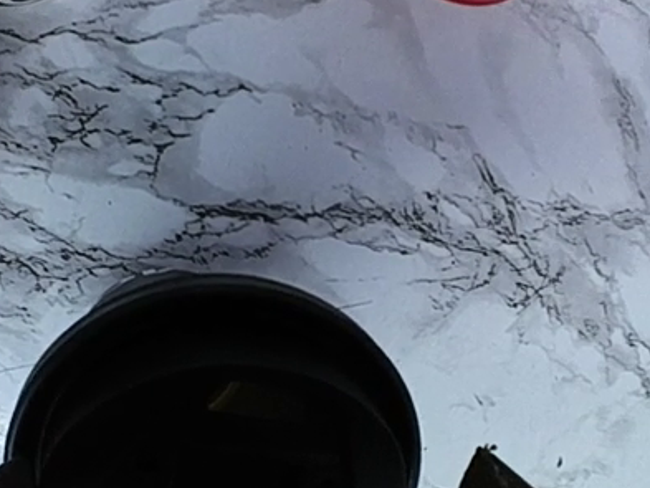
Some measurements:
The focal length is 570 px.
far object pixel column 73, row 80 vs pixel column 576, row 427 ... pixel column 576, row 427
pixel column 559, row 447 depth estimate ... 29 centimetres
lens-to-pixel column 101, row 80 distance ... 20 centimetres
